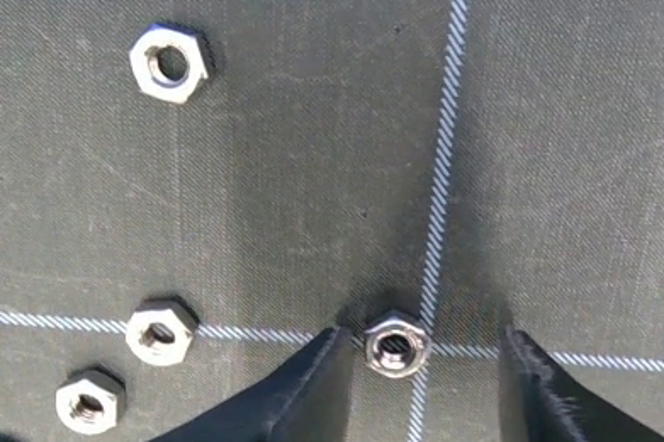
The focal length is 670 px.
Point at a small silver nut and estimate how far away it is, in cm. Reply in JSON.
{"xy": [394, 340], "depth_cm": 15.2}
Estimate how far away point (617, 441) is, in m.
0.083
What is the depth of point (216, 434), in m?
0.085
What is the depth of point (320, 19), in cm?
12.8
